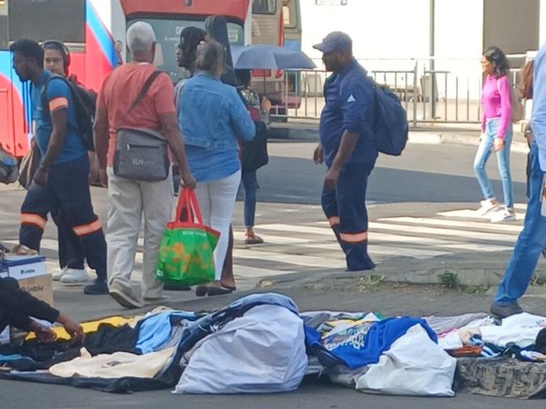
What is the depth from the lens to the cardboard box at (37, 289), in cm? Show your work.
Edge pixels: (17, 281), (53, 281)
Real size across the line of sight ~ 22.3 cm
Size in the image = 53 - 17 = 36 px
Focal length ~ 1400 px
Depth = focal length * real size / size in the image = 1400 * 22.3 / 36 = 867.2 cm
